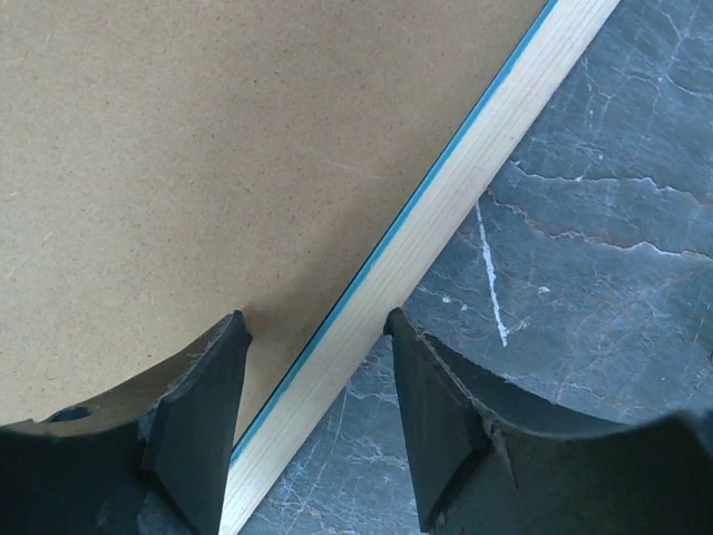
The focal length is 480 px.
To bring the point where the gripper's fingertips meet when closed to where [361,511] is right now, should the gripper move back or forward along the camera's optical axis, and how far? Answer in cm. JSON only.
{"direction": "forward", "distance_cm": 3.0}

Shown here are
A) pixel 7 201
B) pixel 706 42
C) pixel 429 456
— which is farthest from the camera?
pixel 706 42

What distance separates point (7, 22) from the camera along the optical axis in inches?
5.14

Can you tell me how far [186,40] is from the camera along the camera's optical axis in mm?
138

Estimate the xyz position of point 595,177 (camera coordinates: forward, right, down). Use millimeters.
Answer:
(168, 80, -30)

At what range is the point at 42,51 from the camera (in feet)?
0.436

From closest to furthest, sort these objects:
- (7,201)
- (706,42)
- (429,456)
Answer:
(429,456), (7,201), (706,42)

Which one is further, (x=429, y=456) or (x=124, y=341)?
(x=124, y=341)

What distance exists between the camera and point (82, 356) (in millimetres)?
149

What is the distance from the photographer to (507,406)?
80mm

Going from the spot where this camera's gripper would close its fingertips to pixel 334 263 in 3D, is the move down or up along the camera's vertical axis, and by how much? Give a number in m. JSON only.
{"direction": "up", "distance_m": 0.018}

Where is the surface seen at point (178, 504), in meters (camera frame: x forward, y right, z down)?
(0.076, -0.029, 0.038)

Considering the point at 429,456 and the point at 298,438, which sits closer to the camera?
the point at 429,456

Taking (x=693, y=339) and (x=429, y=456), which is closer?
(x=429, y=456)

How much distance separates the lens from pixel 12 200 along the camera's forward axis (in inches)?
5.45

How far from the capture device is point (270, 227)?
0.151m

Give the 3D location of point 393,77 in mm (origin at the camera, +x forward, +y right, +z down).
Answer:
(149, 11, -58)

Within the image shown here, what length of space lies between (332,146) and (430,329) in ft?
0.232

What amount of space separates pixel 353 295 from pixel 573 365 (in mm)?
89

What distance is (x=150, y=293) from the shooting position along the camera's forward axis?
149mm

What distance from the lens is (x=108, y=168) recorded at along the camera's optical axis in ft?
0.462

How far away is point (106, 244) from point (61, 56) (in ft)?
0.184

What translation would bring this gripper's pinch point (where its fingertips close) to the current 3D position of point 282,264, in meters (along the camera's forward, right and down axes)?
(0.005, -0.012, -0.018)

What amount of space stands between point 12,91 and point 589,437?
0.541ft

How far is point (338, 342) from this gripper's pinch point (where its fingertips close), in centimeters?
0.9

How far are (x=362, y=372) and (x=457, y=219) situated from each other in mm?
63

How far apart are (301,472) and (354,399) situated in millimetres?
34
